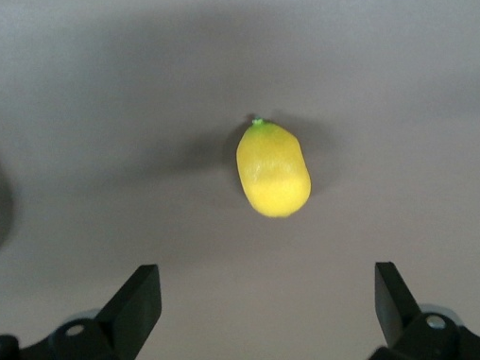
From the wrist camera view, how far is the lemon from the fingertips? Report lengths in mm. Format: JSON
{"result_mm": 142}
